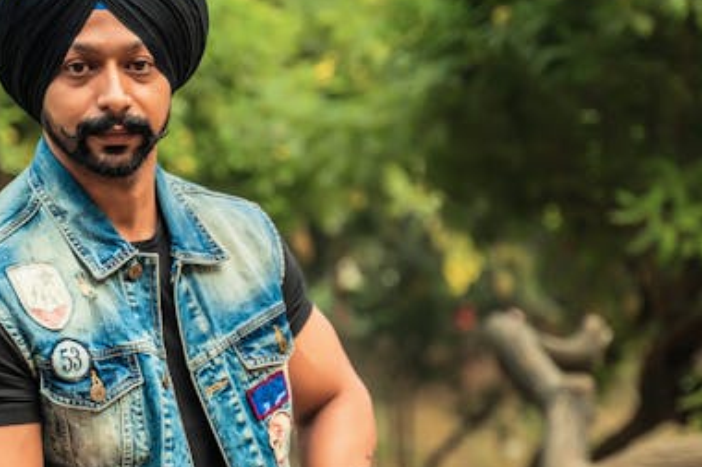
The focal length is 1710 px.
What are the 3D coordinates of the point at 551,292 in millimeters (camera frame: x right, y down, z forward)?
(1698, 503, 14583)

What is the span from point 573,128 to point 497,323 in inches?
89.9

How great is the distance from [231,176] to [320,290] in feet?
22.7

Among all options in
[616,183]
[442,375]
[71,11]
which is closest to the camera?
[71,11]

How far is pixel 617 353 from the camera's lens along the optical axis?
12068mm

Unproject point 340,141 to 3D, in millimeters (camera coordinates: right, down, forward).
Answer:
(-63, -564, 10478)

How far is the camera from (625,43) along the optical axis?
9382mm

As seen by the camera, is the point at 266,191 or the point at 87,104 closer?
the point at 87,104

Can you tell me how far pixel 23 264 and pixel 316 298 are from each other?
45.8 ft

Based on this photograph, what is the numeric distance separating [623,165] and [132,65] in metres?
7.28

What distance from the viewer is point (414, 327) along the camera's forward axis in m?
18.2

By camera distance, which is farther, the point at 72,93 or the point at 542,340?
the point at 542,340

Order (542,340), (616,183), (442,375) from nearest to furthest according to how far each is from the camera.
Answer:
(542,340), (616,183), (442,375)

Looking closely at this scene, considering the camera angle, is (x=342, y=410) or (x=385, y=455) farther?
(x=385, y=455)

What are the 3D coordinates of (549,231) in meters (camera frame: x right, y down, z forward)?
(1.30, -0.01, 11.30)

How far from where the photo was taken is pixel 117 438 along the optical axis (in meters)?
2.78

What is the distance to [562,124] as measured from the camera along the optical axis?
9998 millimetres

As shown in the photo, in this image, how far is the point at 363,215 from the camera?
1666 centimetres

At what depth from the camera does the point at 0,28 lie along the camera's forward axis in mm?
2856

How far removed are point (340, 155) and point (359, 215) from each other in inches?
244

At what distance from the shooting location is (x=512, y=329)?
7989 millimetres

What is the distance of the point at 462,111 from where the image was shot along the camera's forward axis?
33.1ft

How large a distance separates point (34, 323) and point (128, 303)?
0.67 feet
